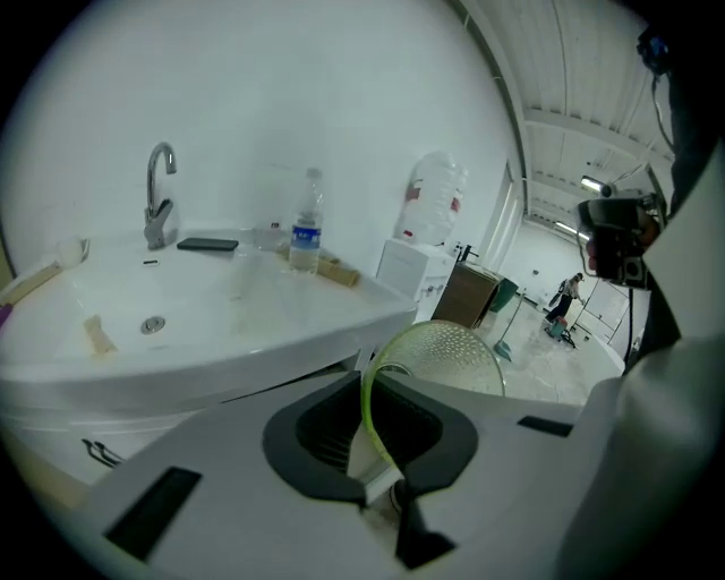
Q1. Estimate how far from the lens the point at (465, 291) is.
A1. 133.3 centimeters

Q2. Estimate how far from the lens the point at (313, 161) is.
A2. 49.3 centimeters

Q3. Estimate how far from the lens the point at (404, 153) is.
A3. 67.6 centimeters

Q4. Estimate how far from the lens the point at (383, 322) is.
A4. 26.4 centimeters

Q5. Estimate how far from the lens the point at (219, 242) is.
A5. 36.9 centimeters

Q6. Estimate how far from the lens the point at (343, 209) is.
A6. 65.3 centimeters

